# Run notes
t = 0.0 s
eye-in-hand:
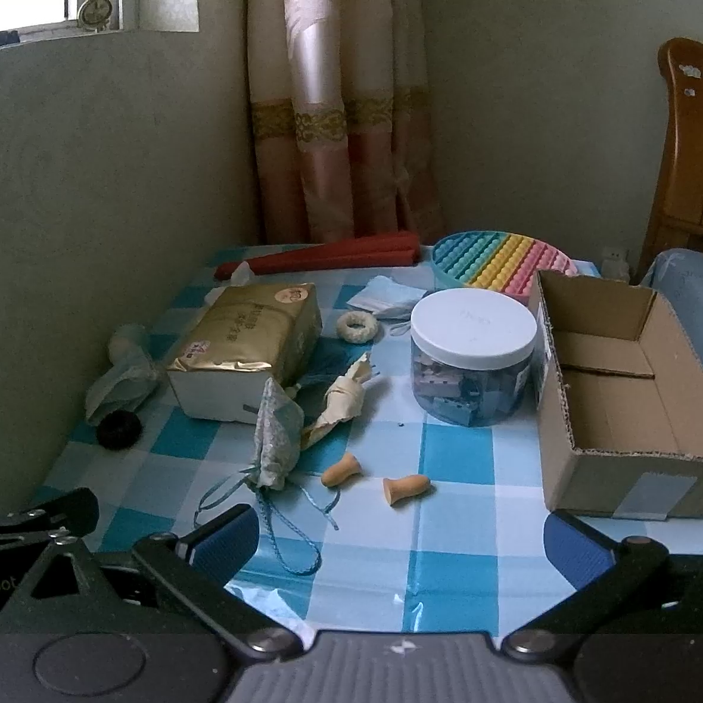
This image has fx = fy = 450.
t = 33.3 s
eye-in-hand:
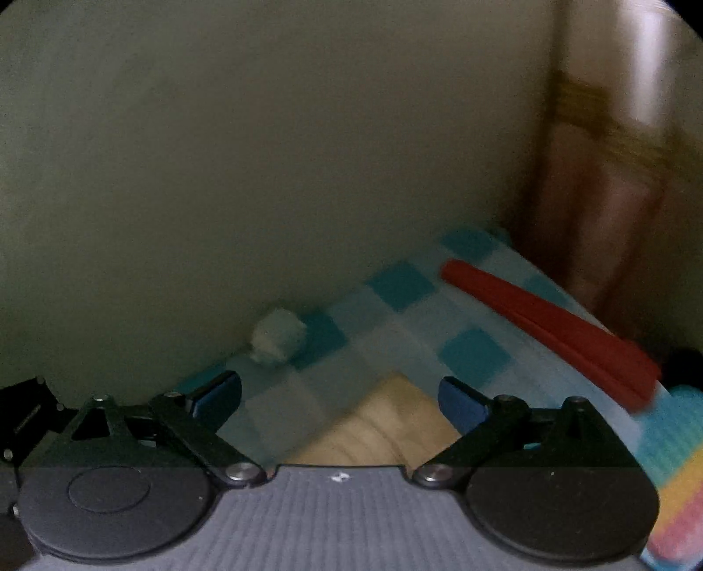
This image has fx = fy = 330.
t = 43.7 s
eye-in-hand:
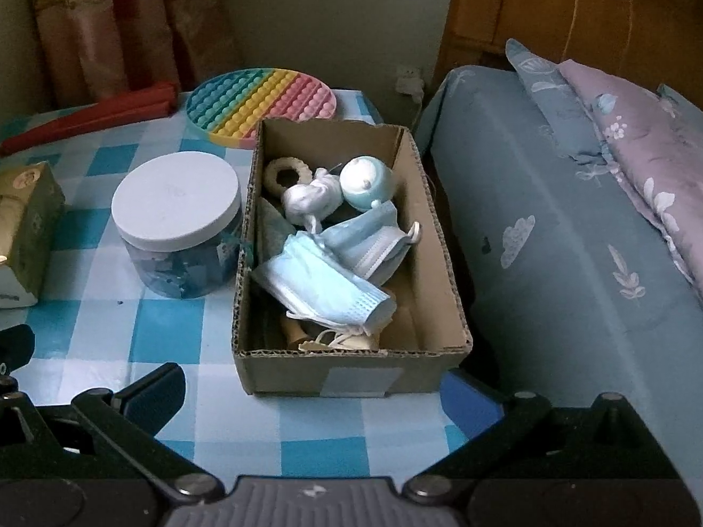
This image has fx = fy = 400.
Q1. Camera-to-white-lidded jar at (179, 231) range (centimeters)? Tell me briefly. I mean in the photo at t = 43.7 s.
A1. Approximately 24.5 centimetres.

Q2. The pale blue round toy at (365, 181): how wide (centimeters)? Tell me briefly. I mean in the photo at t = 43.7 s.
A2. It measures about 4.4 centimetres.

